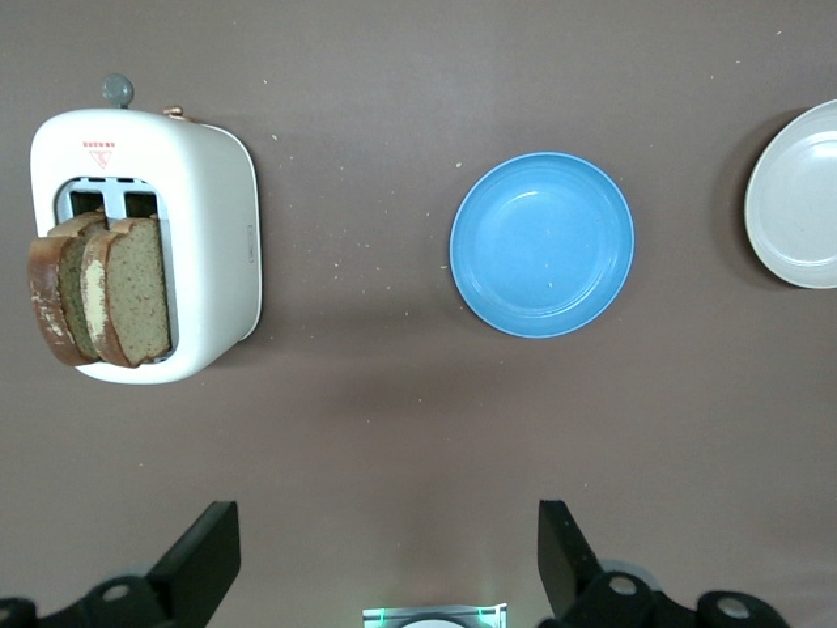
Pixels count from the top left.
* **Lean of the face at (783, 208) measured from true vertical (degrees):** 88°
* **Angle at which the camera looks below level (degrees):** 76°
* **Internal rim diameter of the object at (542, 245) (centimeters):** 18.7 centimeters
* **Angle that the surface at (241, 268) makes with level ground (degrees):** 89°
